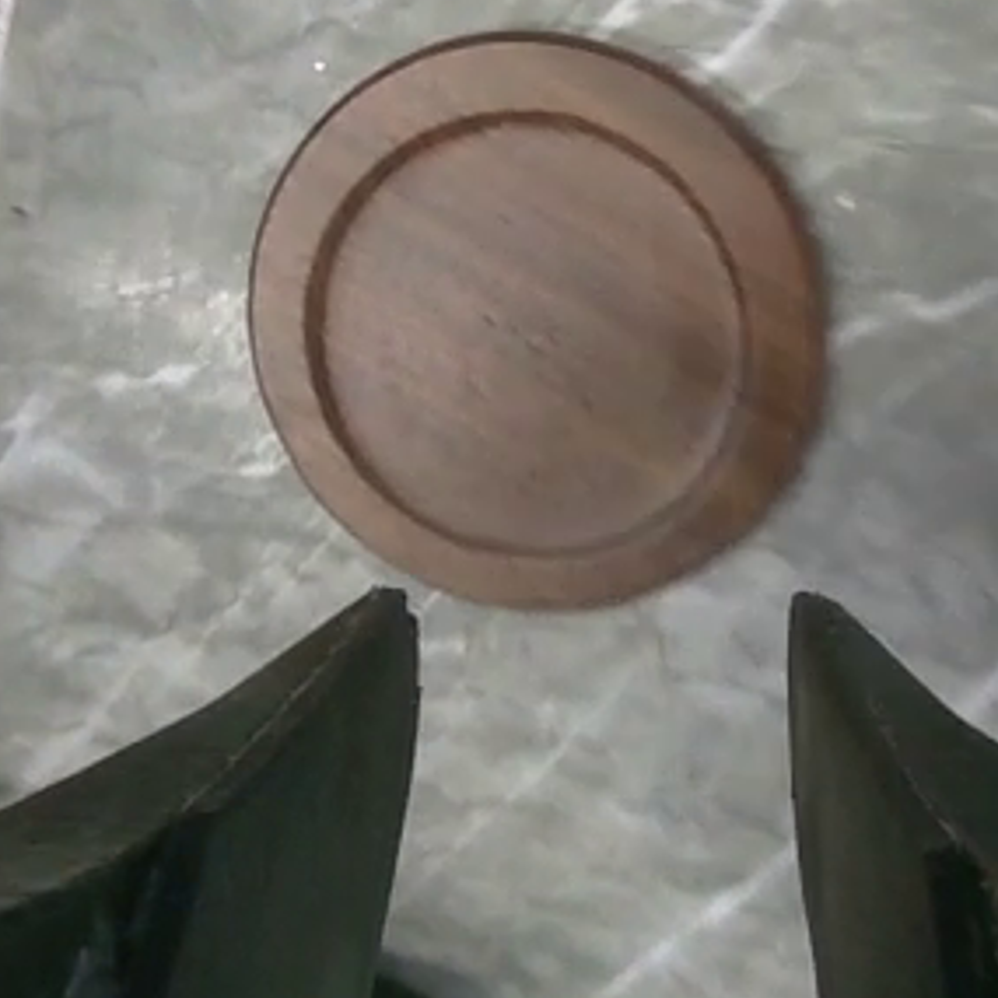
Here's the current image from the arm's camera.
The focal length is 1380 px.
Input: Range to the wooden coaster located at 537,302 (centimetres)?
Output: about 20.9 centimeters
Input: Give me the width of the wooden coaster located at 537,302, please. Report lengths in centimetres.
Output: about 9.0 centimeters
